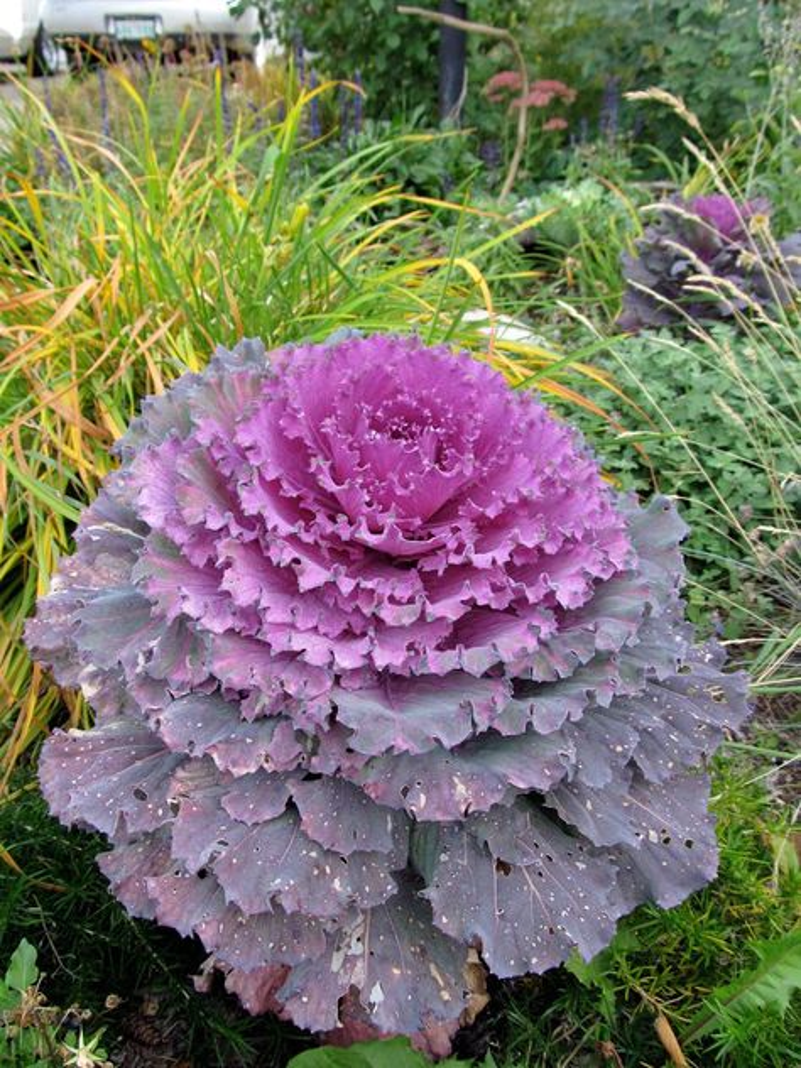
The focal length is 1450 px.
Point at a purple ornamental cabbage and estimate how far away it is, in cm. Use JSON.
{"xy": [377, 681], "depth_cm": 76.5}
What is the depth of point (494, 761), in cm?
74.9
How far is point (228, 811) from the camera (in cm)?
74.3
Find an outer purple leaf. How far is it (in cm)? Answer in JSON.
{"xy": [467, 774], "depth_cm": 73.6}
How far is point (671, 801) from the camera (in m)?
0.83
